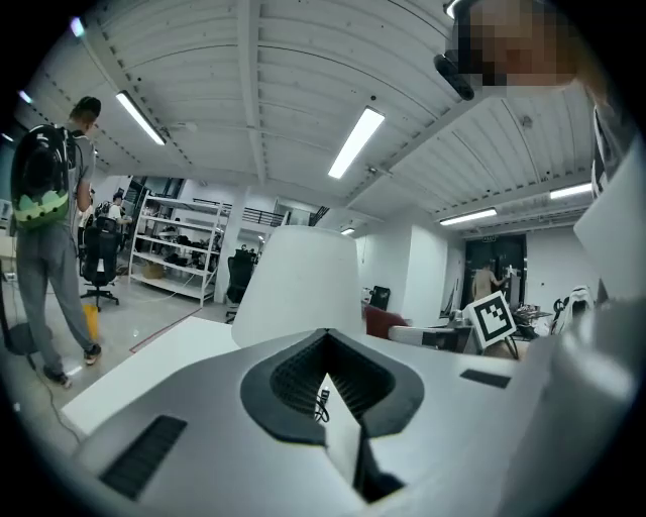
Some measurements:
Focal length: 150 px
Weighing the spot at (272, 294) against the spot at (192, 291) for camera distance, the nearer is the spot at (272, 294).
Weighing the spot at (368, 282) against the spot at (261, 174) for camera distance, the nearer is the spot at (261, 174).
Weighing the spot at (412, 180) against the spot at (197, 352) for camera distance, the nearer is the spot at (197, 352).
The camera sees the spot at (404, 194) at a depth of 2.82 metres.
